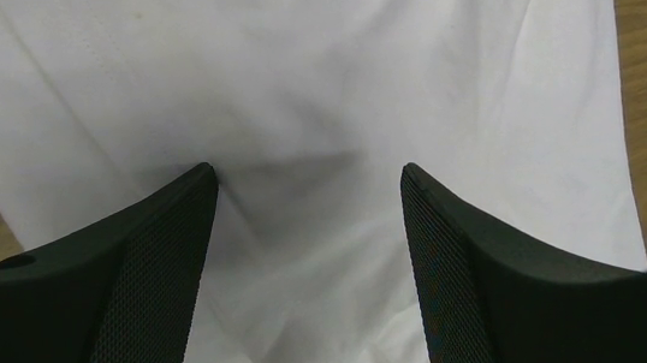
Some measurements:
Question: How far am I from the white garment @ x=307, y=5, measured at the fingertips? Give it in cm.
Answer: 5.5 centimetres away.

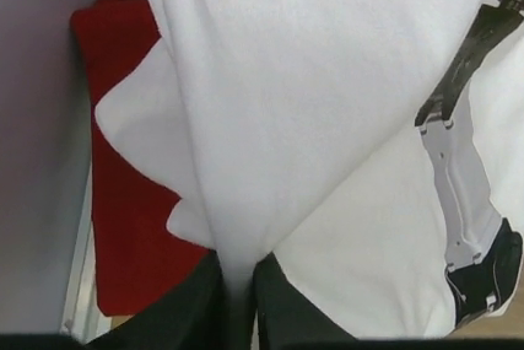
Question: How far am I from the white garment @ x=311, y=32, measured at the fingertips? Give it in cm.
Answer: 7.0 centimetres away.

